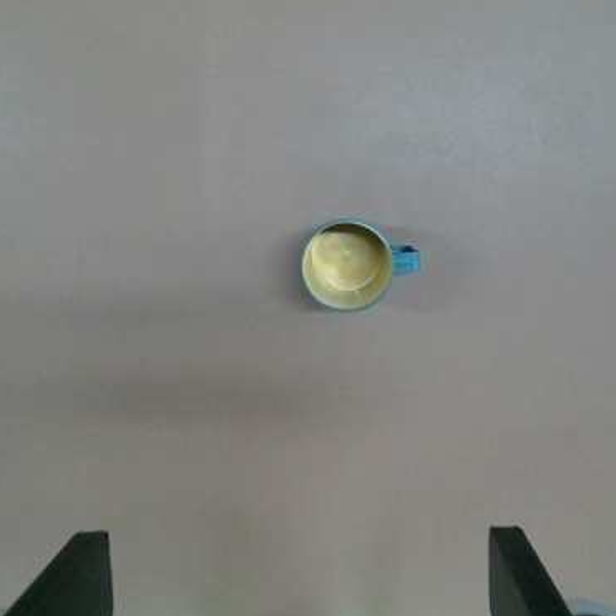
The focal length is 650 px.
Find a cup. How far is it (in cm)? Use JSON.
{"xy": [351, 266], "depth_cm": 63.7}
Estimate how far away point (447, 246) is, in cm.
64.9
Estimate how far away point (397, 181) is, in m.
0.639
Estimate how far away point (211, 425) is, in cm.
68.7
